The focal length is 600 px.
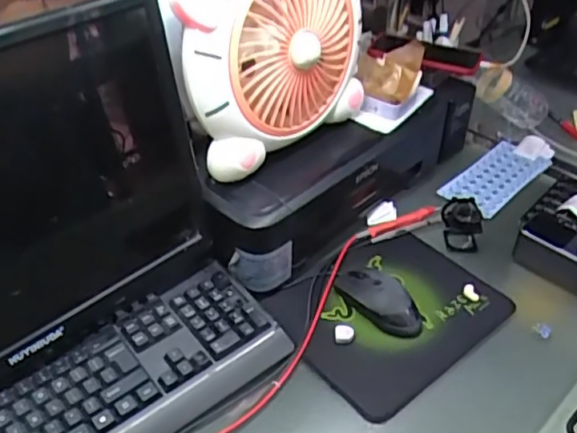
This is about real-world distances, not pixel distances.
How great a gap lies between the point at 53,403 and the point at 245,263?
24.6cm

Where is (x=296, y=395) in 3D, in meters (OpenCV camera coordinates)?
(0.009, 0.186, 0.621)

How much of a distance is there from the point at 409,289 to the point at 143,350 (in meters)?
0.32

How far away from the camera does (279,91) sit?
677mm

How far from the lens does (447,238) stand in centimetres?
81.7

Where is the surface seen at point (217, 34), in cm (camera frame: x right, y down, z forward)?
(-6.7, -17.2, 56.8)

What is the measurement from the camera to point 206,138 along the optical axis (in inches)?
26.28

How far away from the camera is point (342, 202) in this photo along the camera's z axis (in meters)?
0.77

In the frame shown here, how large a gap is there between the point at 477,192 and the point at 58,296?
91.6cm

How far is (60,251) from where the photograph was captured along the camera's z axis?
1.22 meters

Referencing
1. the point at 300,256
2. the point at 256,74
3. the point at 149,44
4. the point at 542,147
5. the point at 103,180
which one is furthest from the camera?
the point at 103,180

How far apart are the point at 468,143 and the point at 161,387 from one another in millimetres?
708

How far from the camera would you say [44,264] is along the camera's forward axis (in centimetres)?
125.9

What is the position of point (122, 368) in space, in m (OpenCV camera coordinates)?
(-0.169, 0.154, 0.606)

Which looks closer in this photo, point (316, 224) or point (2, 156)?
point (316, 224)

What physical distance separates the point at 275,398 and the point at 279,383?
0.02 metres

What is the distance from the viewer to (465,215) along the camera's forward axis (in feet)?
2.65

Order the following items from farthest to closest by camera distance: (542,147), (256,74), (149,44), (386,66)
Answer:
(542,147) > (386,66) > (256,74) > (149,44)

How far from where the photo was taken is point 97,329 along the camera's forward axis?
2.075 ft

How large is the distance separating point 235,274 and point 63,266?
0.67 m

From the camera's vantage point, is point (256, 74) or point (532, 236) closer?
point (256, 74)

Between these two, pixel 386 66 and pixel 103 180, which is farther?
pixel 103 180

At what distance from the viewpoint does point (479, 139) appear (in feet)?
3.57
